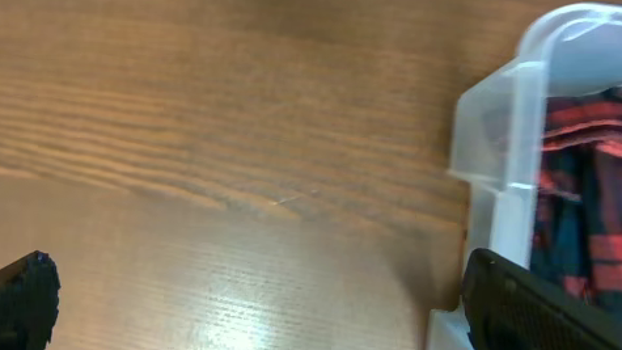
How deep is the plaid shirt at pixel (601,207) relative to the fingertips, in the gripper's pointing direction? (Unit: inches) 4.6 inches
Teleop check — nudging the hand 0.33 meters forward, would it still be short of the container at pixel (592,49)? nope
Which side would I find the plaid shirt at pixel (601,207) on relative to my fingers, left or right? right
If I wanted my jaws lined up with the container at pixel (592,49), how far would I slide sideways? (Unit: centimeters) 18.0 centimeters to the right
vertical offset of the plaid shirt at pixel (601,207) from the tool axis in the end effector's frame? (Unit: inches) 2.8 inches down
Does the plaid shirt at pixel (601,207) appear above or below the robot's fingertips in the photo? above
